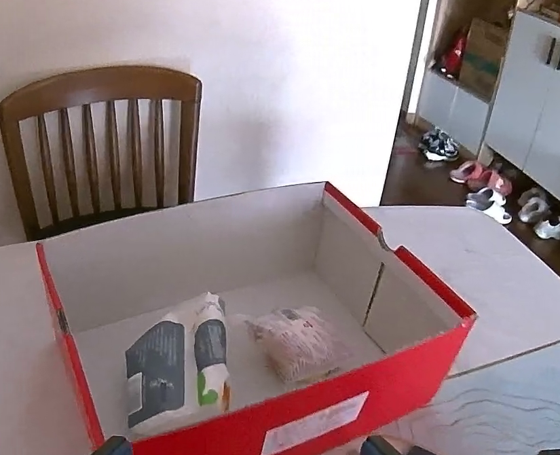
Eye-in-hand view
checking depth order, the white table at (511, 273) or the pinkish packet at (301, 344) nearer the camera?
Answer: the pinkish packet
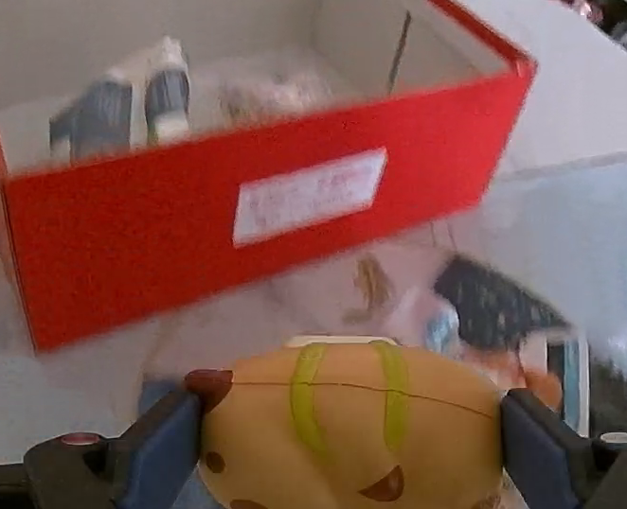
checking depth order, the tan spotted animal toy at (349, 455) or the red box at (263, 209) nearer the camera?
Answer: the tan spotted animal toy
